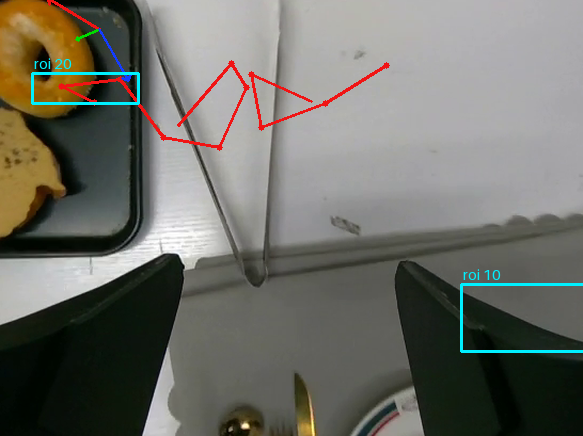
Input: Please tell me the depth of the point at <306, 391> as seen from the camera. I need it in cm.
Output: Its depth is about 39.6 centimetres.
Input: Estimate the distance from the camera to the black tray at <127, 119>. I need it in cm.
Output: Maybe 38.5 centimetres.
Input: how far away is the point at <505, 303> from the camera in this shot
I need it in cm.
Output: It's roughly 41.2 centimetres from the lens.
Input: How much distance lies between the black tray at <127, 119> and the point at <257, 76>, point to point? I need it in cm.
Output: Looks like 12.6 centimetres.
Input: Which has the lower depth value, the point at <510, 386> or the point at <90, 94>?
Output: I'd say the point at <510, 386>.
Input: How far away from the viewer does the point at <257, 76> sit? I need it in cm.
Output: Looks like 39.7 centimetres.
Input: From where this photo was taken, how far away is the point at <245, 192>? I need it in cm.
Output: 39.6 centimetres, roughly.
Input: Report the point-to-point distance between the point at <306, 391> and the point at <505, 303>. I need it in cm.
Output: My estimate is 21.6 centimetres.
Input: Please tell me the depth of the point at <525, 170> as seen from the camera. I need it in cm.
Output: The point at <525, 170> sits about 42.2 centimetres away.
